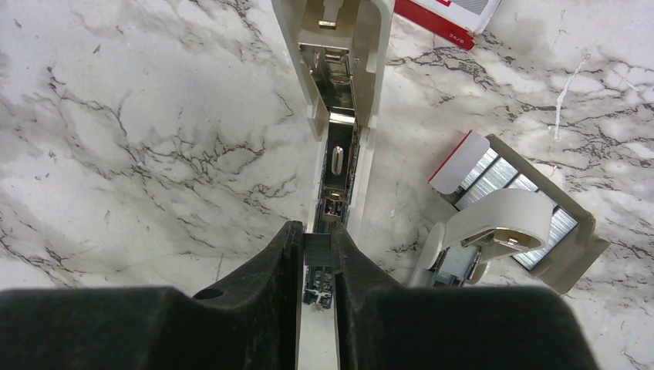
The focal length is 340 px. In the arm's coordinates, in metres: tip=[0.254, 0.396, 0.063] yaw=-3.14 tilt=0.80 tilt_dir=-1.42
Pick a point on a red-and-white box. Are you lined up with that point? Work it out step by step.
Red-and-white box: pixel (455, 18)
Spot straight below the gripper: (317, 229)
Offset right in the picture ≈ 0.062 m
Offset up in the picture ≈ 0.096 m
Picture right, in the arm's axes = (cos(yaw), sin(yaw)) = (cos(-3.14), sin(-3.14)) = (-1.000, -0.002)
Picture up, in the arm's axes = (-sin(yaw), cos(yaw)) = (0.002, -1.000)
Move = offset right × picture right + offset up × picture up = 0.062 × (-1.000, -0.002) + 0.096 × (0.002, -1.000) = (-0.062, -0.096) m
New position = tip + move = (0.254, 0.396) + (-0.062, -0.096) = (0.192, 0.300) m
Length of the move = √((-0.062)² + (-0.096)²) = 0.114 m
Lined up (within 0.02 m)? 0.114 ≥ 0.02, so no
